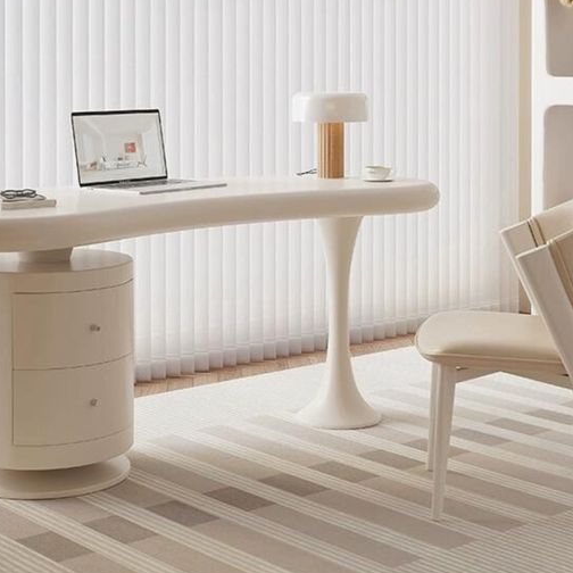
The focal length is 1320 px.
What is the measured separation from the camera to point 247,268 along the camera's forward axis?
4.73m

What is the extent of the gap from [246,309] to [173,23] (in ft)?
3.45

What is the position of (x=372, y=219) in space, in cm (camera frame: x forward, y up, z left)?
(512, 26, -33)

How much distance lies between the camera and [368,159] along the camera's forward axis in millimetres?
5082

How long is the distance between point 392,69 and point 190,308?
1310 millimetres

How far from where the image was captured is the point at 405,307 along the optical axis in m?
5.30

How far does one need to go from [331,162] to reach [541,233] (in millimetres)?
709

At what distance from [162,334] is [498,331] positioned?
1.74 metres

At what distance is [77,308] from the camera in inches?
121

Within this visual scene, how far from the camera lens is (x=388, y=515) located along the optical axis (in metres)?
3.04

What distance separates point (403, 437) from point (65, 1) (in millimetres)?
1707

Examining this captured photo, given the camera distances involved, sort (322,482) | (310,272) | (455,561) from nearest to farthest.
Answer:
(455,561)
(322,482)
(310,272)

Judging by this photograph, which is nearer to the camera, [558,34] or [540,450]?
[540,450]

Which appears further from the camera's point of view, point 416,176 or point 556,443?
point 416,176

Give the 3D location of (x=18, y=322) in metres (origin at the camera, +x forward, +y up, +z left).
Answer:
(3.02, -0.08, 0.61)

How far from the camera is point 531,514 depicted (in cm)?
304

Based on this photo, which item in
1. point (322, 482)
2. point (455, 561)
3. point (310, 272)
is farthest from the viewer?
point (310, 272)

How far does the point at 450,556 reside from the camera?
278 centimetres

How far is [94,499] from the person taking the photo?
10.3ft

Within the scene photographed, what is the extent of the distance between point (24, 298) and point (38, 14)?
4.44ft

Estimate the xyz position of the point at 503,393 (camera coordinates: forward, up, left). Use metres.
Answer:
(4.19, -0.34, -0.68)

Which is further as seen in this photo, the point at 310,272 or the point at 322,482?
the point at 310,272

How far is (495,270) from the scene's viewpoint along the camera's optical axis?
563 centimetres
